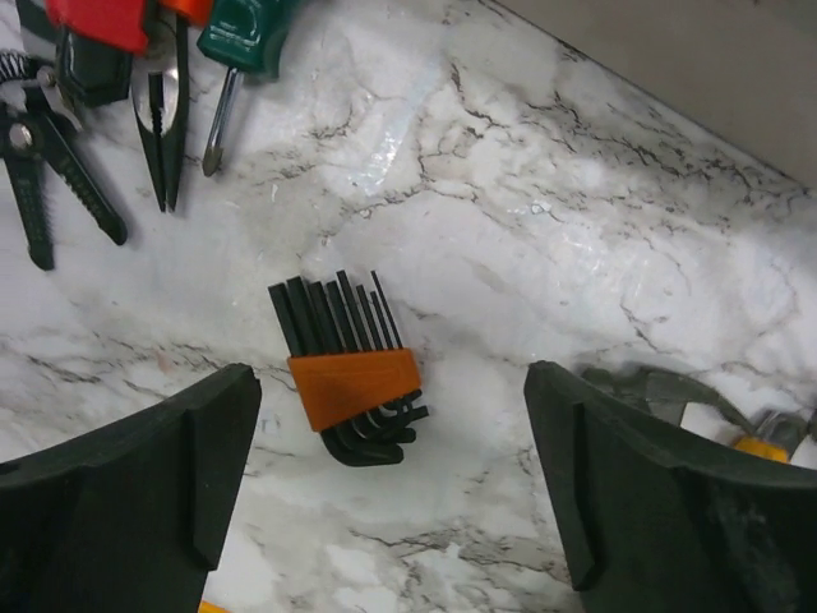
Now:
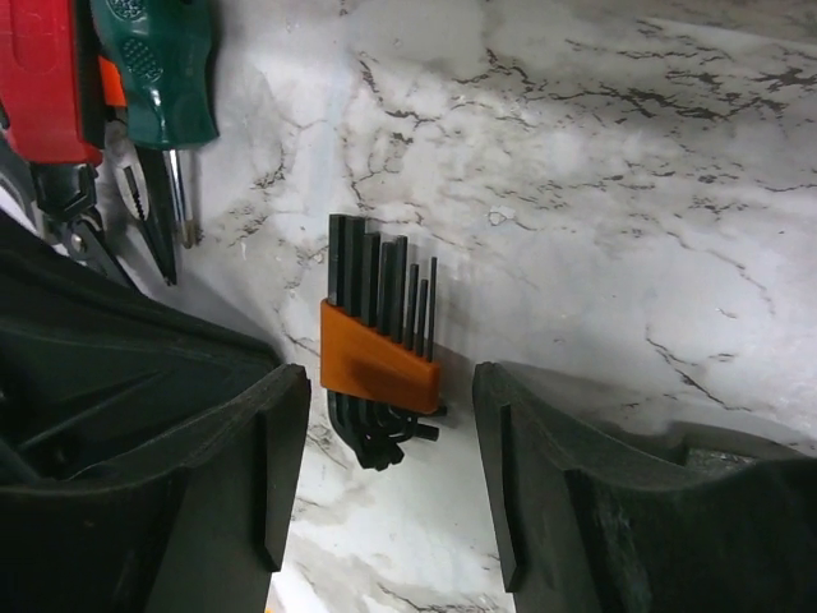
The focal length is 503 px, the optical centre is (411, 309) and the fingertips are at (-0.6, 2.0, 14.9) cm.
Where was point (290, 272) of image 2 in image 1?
[327, 222]
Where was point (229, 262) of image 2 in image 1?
[249, 200]
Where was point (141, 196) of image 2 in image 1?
[165, 107]
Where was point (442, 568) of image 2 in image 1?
[422, 501]
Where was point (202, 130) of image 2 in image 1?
[276, 67]
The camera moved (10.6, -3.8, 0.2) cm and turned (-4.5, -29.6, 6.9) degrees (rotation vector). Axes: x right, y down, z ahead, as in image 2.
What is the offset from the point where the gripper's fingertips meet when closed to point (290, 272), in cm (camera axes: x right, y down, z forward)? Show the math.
In image 1: (327, 222)
Lens distortion: small
With the camera's turn undone = (327, 222) rotated by (4.5, 29.6, -6.9) degrees = (582, 170)
Parallax in x = 582 - 290 = 292 px
Pixels from centre = 582 - 411 = 171 px
Depth = (focal length × move right - pixels from centre × move ahead) / parallax = (503 × 10.6 - 171 × 0.2) / 292 = (5331.8 - 34.2) / 292 = 5297.6 / 292 = 18.1 cm
Right of the camera = (x - centre x) × depth / focal length = (290 - 411) × 18.1 / 503 = -4.4 cm
Down from the camera = (y - centre y) × depth / focal length = (272 - 309) × 18.1 / 503 = -1.3 cm
From the fingertips = (right, down, depth) - fingertips = (-4.4, -1.3, 18.1) - (-0.6, 2.0, 14.9) = (-3.8, -3.3, 3.2) cm
Between the fingers? no
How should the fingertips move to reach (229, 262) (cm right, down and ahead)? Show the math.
In image 1: (249, 200)
Lens distortion: small
With the camera's turn undone = (249, 200) rotated by (4.5, 29.6, -6.9) degrees = (500, 166)
Parallax in x = 500 - 229 = 271 px
Pixels from centre = 500 - 411 = 89 px
Depth = (focal length × move right - pixels from centre × move ahead) / parallax = (503 × 10.6 - 89 × 0.2) / 271 = (5331.8 - 17.8) / 271 = 5314 / 271 = 19.6 cm
Right of the camera = (x - centre x) × depth / focal length = (229 - 411) × 19.6 / 503 = -7.1 cm
Down from the camera = (y - centre y) × depth / focal length = (262 - 309) × 19.6 / 503 = -1.8 cm
From the fingertips = (right, down, depth) - fingertips = (-7.1, -1.8, 19.6) - (-0.6, 2.0, 14.9) = (-6.5, -3.8, 4.7) cm
Between the fingers? no
